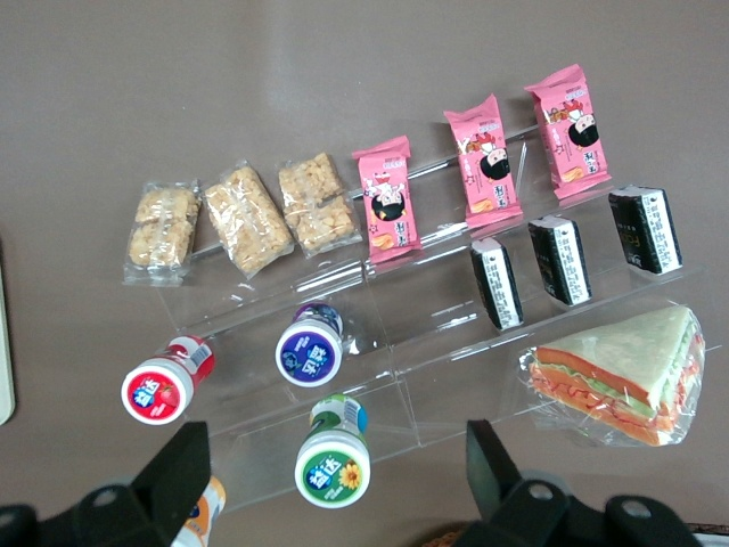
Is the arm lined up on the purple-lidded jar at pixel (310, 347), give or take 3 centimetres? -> Nope
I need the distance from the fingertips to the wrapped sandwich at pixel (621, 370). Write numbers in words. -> Twenty-four centimetres
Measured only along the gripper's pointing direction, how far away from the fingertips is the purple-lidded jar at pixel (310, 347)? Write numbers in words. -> Twenty centimetres
